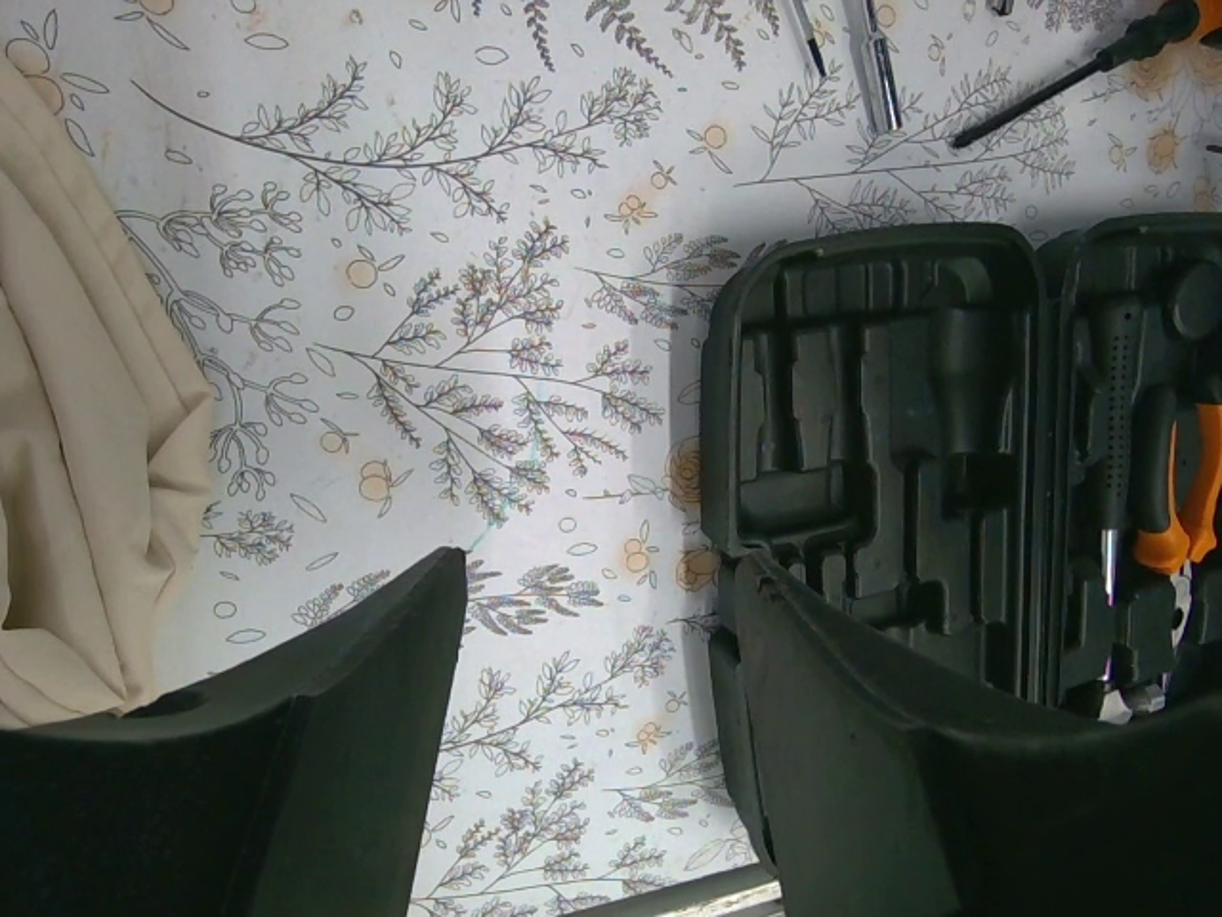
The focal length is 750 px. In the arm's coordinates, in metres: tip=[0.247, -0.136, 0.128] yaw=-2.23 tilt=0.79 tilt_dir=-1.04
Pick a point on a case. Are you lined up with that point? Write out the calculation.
Case: pixel (879, 421)
Going straight down, the gripper lands at: (483, 472)
Error right in the image ~ 0.145 m
Error up in the image ~ 0.016 m
Image right, in the arm's axes = (cos(yaw), sin(yaw)) = (cos(-2.23), sin(-2.23)) = (-0.612, -0.790)
Image up, in the arm's axes = (-sin(yaw), cos(yaw)) = (0.790, -0.612)
Move = error right * image right + error up * image up = 0.145 * (-0.612, -0.790) + 0.016 * (0.790, -0.612) = (-0.076, -0.124) m
Goal = tip + move = (0.247, -0.136) + (-0.076, -0.124) = (0.171, -0.260) m
Distance to move = sqrt((-0.076)**2 + (-0.124)**2) = 0.145 m
Lined up (within 0.02 m)? 0.145 >= 0.02, so no
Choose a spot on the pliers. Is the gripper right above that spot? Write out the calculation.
Pliers: pixel (1159, 549)
Going straight down, the gripper lands at: (483, 472)
Error right in the image ~ 0.315 m
Error up in the image ~ -0.051 m
Image right, in the arm's axes = (cos(yaw), sin(yaw)) = (cos(-2.23), sin(-2.23)) = (-0.612, -0.790)
Image up, in the arm's axes = (-sin(yaw), cos(yaw)) = (0.790, -0.612)
Move = error right * image right + error up * image up = 0.315 * (-0.612, -0.790) + (-0.051) * (0.790, -0.612) = (-0.233, -0.218) m
Goal = tip + move = (0.247, -0.136) + (-0.233, -0.218) = (0.014, -0.354) m
Distance to move = sqrt((-0.233)**2 + (-0.218)**2) = 0.319 m
Lined up (within 0.02 m)? 0.319 >= 0.02, so no
